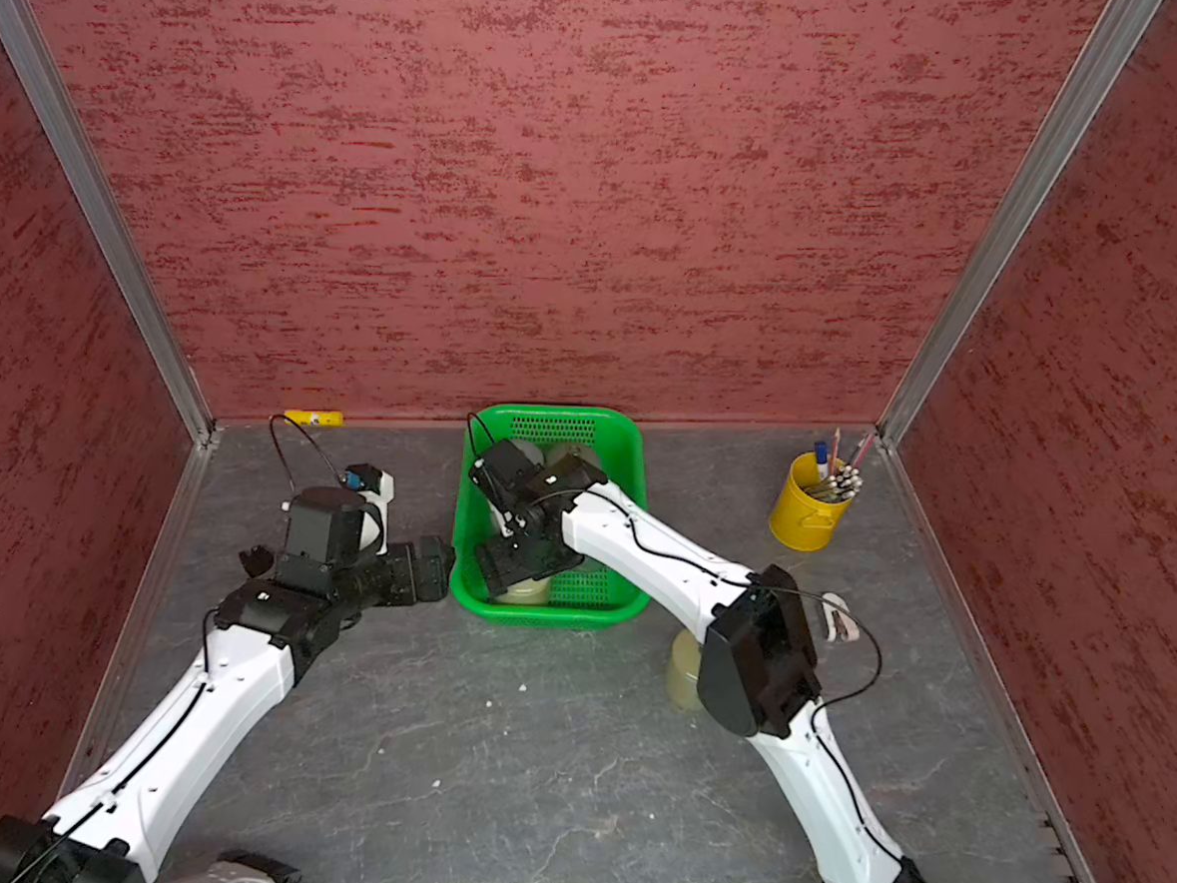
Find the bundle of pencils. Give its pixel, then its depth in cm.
(837, 480), 94.1 cm
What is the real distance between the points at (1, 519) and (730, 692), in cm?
77.7
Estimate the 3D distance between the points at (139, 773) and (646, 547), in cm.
41.8
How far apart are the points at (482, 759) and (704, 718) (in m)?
0.28
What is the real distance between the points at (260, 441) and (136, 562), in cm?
27.1
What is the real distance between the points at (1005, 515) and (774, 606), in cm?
61.7
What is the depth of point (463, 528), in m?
0.98
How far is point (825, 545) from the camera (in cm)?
108.5
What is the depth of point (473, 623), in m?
1.00
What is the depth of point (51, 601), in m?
0.87
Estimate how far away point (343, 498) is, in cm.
64.7
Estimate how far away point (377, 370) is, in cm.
117.4
